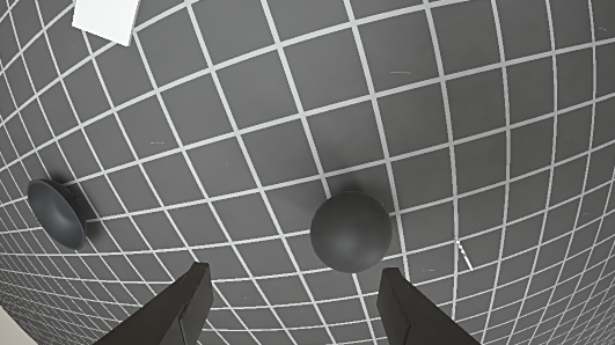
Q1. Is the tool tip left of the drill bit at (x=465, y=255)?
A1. yes

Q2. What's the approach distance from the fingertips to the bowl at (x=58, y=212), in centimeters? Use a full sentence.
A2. The approach-axis offset between the TCP and the bowl at (x=58, y=212) is 15.6 centimeters.

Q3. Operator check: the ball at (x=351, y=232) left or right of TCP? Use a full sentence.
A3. The lateral correction needed for the ball at (x=351, y=232) is to the right.

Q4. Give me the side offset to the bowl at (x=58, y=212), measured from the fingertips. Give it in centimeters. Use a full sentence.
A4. Measured sideways from the fingers, the position of the bowl at (x=58, y=212) is 27.6 centimeters to the left.

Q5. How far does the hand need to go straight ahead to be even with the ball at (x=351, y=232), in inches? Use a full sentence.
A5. Depth-wise, along the approach, the ball at (x=351, y=232) lies in front of the fingers by 2.7 inches.

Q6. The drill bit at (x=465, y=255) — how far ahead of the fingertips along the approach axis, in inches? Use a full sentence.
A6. The fingertips would draw even with the drill bit at (x=465, y=255) after a forward move of 4.8 inches.

